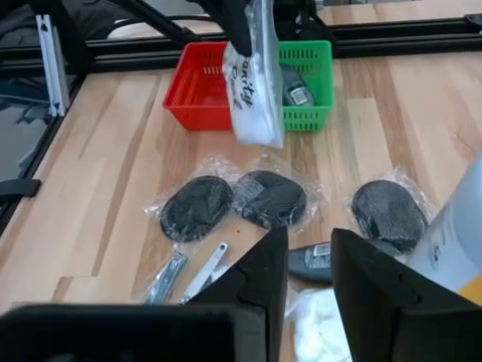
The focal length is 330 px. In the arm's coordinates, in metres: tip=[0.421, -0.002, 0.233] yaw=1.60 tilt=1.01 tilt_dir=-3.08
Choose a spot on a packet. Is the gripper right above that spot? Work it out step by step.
Packet: at (253, 96)
Spot straight below the gripper: (305, 360)
Offset right in the image: about -0.032 m
Offset up in the image: about 0.136 m
Image right, in the arm's axes = (cos(yaw), sin(yaw)) = (cos(1.60), sin(1.60)) = (-0.029, 1.000)
Image up, in the arm's axes = (-sin(yaw), cos(yaw)) = (-1.000, -0.029)
Move = offset right * image right + offset up * image up = -0.032 * (-0.029, 1.000) + 0.136 * (-1.000, -0.029) = (-0.135, -0.036) m
Target = tip + move = (0.421, -0.002) + (-0.135, -0.036) = (0.286, -0.038) m
Distance to move = sqrt((-0.135)^2 + (-0.036)^2) = 0.140 m
Lined up (within 0.02 m)? 0.140 >= 0.02, so no
